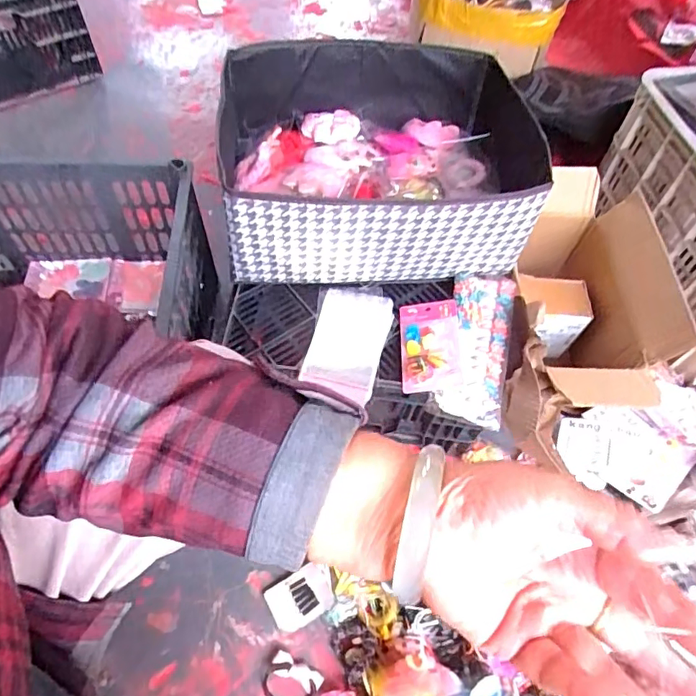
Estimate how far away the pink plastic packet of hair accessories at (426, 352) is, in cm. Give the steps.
Opposite edges: (428, 302), (432, 392)
True size ≈ 12.0 cm
Size in pixels = √((432 − 428)² + (392 − 302)²) = 90 px
Focal length ≈ 520 px
Distance from the camera = focal length × true size ÷ size in pixels = 520 × 12.0 ÷ 90 = 69.3 cm
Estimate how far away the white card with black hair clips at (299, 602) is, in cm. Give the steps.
Opposite edges: (272, 617), (332, 579)
True size ≈ 9.4 cm
Size in pixels = √((332 − 272)² + (617 − 579)²) = 71 px
Distance from the camera = focal length × true size ÷ size in pixels = 520 × 9.4 ÷ 71 = 68.8 cm
